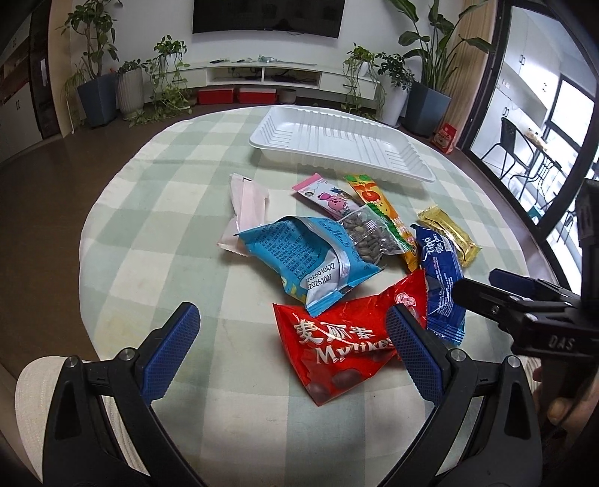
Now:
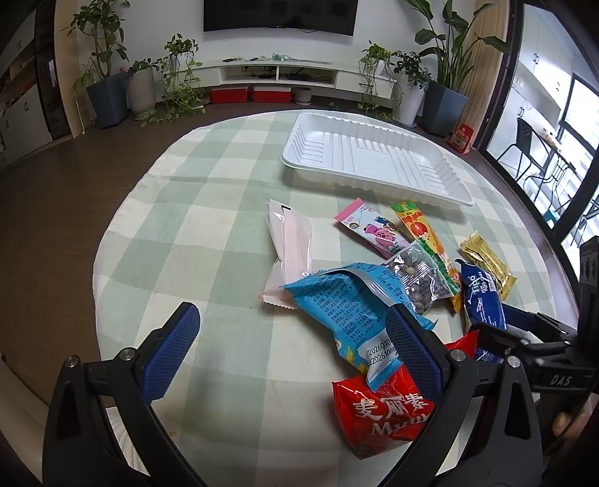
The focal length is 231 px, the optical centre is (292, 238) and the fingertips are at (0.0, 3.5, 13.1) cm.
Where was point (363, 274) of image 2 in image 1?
[305, 219]
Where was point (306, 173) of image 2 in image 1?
[271, 154]
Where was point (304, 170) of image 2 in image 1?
[269, 150]
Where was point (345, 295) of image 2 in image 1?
[289, 238]
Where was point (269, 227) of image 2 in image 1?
[230, 193]
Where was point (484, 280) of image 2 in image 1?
[439, 241]
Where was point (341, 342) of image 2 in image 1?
[286, 279]
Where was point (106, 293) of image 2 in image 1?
[90, 252]
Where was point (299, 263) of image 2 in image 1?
[253, 219]
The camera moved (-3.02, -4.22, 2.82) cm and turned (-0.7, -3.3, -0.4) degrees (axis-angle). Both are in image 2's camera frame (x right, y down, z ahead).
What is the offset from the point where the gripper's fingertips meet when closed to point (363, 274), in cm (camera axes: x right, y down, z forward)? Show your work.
Same point in image 1: (305, 219)
Lens distortion: small
Without the rotation = (305, 219) rotated by (0.7, 3.3, 0.4) degrees = (319, 216)
Parallax in y = 216 - 274 = -58 px
Pixels from centre = 216 - 238 = -22 px
Depth = (focal length × move down - pixels from centre × move ahead) / parallax = (231 × (-4.22) - (-22) × 2.82) / (-58) = (-974.82 - (-62.04)) / (-58) = -912.78 / (-58) = 15.7 cm
Right of the camera ≈ 5.0 cm
Down from the camera ≈ 2.6 cm
From the fingertips = (right, down, depth) - fingertips = (5.0, 2.6, 15.7) - (0.0, 3.5, 13.1) = (5.0, -0.9, 2.6) cm
Between the fingers? no
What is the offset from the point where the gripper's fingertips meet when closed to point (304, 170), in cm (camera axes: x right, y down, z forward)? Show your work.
Same point in image 1: (269, 150)
Lens distortion: too large to triangulate
Depth by eye ≈ 27.3 cm
Right of the camera ≈ 1.4 cm
Down from the camera ≈ -8.3 cm
From the fingertips = (right, down, depth) - fingertips = (1.4, -8.3, 27.3) - (0.0, 3.5, 13.1) = (1.4, -11.8, 14.2) cm
Between the fingers? no
